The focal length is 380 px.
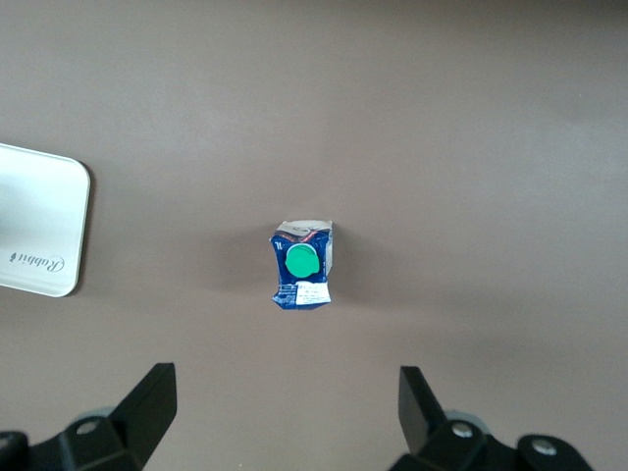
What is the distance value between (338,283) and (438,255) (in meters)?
0.157

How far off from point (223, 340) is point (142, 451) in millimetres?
503

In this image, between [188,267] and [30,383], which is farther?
[30,383]

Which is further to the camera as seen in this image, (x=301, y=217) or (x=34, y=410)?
(x=34, y=410)

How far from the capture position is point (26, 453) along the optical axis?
0.101 m

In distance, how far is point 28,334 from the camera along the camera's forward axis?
2.031 ft

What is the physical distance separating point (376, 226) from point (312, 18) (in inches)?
12.30

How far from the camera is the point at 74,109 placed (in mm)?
567

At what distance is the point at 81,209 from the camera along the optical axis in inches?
22.86

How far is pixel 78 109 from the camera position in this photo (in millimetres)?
567

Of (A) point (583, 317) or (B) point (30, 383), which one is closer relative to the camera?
(A) point (583, 317)

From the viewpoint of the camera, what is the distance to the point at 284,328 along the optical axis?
1.967 feet

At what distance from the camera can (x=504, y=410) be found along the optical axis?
1.975ft

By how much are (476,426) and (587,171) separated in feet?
1.916

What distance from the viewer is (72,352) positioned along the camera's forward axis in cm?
62.0

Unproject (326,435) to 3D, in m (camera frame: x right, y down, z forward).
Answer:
(0.016, 0.326, 0.621)

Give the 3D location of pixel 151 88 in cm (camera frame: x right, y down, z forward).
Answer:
(-24.4, -22.0, 55.9)

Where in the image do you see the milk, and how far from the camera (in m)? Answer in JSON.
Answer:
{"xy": [302, 266], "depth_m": 0.383}
